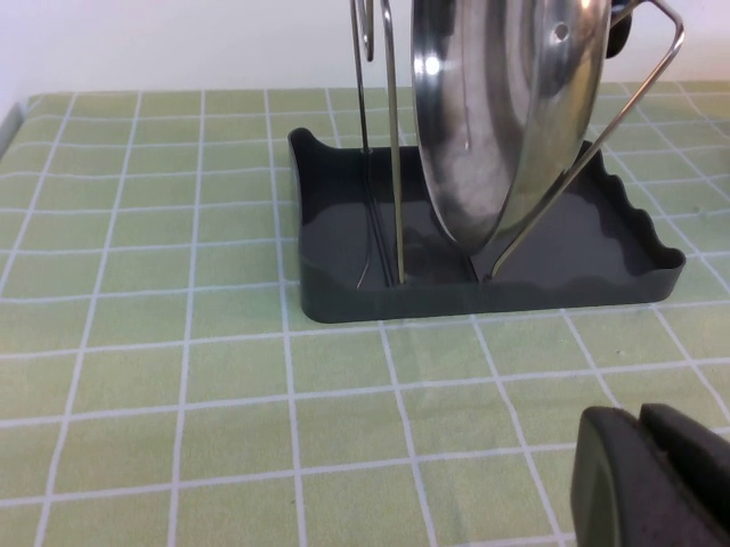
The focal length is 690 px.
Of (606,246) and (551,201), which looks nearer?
(551,201)

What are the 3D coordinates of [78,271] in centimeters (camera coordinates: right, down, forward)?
(-16.1, -0.6, 39.4)

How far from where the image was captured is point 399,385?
0.333 m

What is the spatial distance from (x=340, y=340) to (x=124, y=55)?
1.114ft

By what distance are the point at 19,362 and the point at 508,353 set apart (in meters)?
0.242

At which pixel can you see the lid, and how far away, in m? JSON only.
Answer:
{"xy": [501, 114], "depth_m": 0.373}

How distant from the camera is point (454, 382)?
336 mm

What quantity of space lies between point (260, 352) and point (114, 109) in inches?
11.92

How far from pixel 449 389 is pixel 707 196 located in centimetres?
26.5

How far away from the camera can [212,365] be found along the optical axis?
0.341 m

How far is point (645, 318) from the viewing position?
376 millimetres

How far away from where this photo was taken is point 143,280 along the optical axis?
38.9 centimetres

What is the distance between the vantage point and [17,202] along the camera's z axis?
447 millimetres

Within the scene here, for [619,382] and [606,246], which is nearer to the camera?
[619,382]

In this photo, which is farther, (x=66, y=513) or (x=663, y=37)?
(x=663, y=37)

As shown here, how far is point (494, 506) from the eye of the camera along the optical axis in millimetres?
285

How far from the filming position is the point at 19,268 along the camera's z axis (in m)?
0.396

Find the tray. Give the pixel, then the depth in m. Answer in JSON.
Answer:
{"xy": [341, 244], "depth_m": 0.423}

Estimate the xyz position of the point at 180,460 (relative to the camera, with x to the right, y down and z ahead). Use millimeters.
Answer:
(-77, 77, 297)
